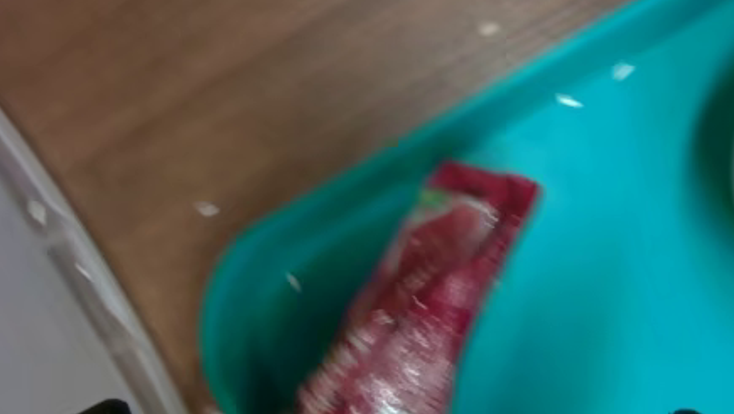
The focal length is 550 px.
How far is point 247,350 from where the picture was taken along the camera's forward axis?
19.9cm

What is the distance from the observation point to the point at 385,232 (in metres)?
0.195

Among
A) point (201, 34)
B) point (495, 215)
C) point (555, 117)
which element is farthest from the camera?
point (201, 34)

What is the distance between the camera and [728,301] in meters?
0.179

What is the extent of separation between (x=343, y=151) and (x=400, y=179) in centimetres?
2.5

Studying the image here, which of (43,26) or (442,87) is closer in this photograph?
(442,87)

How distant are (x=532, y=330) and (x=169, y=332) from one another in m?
0.136

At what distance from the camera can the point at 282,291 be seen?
0.661ft

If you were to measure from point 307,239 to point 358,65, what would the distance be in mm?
64

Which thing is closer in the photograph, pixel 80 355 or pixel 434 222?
pixel 434 222

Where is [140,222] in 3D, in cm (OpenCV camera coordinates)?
(-8.5, 0.6, 21.3)

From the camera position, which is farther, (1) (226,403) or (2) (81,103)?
(2) (81,103)

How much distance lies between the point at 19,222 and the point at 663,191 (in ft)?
0.779

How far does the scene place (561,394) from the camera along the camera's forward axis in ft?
0.617

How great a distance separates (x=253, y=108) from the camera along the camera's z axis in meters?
0.205

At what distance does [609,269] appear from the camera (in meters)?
0.184

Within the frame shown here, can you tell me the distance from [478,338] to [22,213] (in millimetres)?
179

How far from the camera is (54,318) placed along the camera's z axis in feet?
0.705

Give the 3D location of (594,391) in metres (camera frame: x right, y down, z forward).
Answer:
(0.081, 0.065, 0.186)

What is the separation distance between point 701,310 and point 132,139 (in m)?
0.214

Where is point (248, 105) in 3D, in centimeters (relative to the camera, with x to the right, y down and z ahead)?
(-4.3, -3.7, 20.5)

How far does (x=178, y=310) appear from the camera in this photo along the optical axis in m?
0.211

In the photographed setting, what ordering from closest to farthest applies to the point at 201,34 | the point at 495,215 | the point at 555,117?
1. the point at 495,215
2. the point at 555,117
3. the point at 201,34
